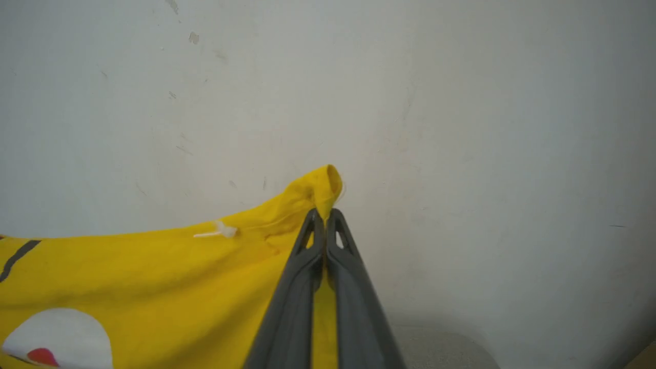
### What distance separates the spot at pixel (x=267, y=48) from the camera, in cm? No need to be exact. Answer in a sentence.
The z-distance from the camera to the spot at pixel (x=267, y=48) is 39 cm.

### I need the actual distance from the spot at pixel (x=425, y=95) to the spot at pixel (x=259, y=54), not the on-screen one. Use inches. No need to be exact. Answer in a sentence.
distance from the spot at pixel (x=425, y=95) to the spot at pixel (x=259, y=54) is roughly 11 in

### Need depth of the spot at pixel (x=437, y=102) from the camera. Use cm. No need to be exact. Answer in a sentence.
From the lens, the spot at pixel (x=437, y=102) is about 39 cm away.

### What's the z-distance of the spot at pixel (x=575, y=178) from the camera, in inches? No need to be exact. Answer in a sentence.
The range from the camera to the spot at pixel (x=575, y=178) is 16 in.

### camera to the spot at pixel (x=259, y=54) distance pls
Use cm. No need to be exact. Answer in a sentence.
The spot at pixel (x=259, y=54) is at a depth of 40 cm.

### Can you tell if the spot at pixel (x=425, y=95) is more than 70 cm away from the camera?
no

